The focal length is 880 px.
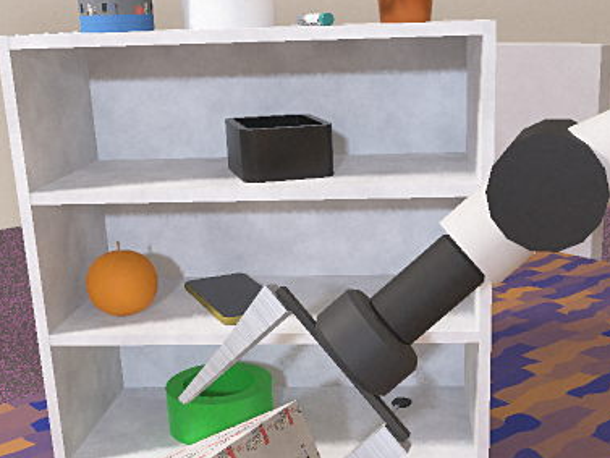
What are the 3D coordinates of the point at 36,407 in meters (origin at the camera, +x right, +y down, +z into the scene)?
(-0.313, 0.208, 1.030)

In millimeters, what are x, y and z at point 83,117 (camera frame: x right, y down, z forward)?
(-232, -117, 943)

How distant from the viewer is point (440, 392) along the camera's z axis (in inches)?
38.82

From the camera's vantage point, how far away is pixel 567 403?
964 mm

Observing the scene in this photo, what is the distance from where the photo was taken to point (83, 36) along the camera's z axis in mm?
765

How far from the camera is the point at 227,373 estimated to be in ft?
3.164

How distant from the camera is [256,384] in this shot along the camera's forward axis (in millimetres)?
915

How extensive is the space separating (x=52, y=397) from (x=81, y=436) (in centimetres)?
8.0

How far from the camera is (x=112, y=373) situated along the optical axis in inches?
39.67

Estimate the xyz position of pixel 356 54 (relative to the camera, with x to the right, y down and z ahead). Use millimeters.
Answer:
(55, -182, 927)

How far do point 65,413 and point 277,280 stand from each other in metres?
0.263

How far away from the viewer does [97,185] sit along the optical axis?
2.721 ft

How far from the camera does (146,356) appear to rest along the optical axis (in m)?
1.034

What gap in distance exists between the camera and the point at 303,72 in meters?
0.938
